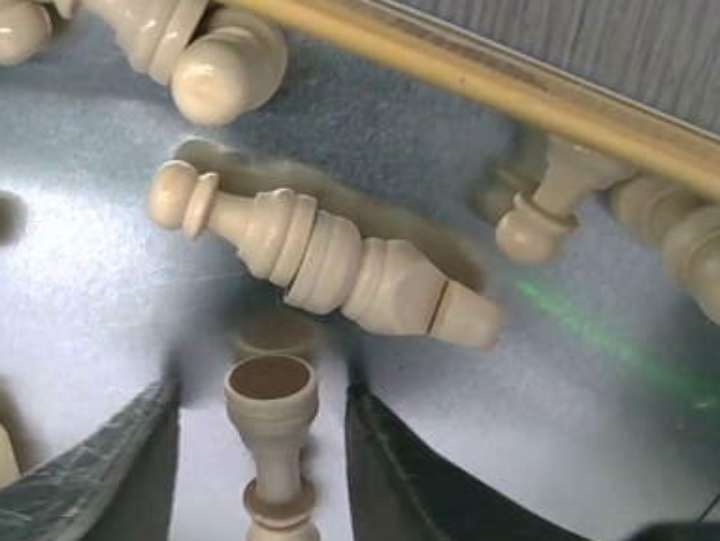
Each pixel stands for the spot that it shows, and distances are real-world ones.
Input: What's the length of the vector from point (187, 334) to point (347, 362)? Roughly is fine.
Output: I'd say 3 centimetres.
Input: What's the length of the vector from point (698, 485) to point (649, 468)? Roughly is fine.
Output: I'd say 1 centimetre.
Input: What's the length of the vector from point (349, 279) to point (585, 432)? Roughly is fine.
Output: I'd say 7 centimetres.
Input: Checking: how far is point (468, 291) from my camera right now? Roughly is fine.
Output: The depth is 13 centimetres.
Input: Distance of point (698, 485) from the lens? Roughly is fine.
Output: Roughly 16 centimetres from the viewpoint.
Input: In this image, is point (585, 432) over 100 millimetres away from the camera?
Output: yes
